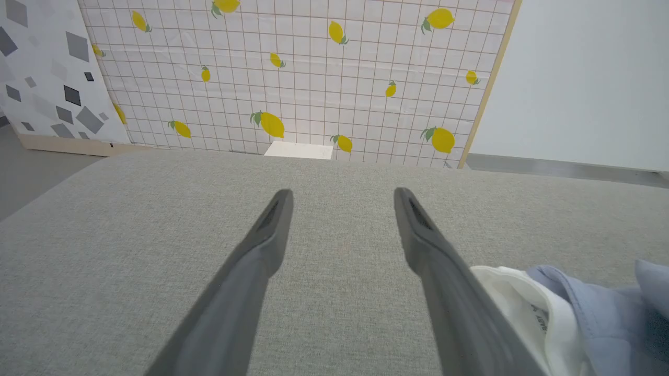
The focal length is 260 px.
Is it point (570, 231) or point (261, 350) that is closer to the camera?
point (261, 350)

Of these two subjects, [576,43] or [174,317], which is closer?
[174,317]

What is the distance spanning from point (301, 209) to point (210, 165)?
0.539ft

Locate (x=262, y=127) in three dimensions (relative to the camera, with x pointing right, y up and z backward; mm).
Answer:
(-228, 170, -846)

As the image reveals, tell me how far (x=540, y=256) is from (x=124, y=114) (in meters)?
1.135

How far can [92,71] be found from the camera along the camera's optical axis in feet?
2.554

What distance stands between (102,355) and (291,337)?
4.79 inches

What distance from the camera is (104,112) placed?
2.806 ft

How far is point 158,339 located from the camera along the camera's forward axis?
167 millimetres

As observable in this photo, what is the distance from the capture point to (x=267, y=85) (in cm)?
76.9

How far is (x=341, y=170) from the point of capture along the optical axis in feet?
1.167

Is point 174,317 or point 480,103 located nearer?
point 174,317

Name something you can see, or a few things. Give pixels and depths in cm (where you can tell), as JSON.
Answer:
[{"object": "garment", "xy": [601, 319]}, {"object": "grey table", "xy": [130, 234], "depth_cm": 24.2}, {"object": "white grid", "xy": [313, 68], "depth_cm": 73.2}]

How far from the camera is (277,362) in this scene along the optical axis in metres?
0.159

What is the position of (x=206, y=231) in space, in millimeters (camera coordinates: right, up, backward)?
(-121, -50, -248)

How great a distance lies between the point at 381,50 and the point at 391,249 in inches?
24.34

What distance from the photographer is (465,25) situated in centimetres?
64.1

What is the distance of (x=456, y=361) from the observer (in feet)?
0.185
